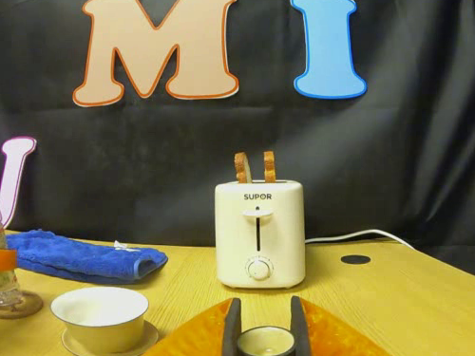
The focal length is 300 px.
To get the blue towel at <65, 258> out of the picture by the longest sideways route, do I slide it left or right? right
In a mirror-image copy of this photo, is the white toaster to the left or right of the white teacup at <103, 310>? left
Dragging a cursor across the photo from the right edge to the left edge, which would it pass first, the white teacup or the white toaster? the white toaster
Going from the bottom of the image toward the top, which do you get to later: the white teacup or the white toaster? the white toaster
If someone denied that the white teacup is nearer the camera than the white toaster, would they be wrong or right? wrong
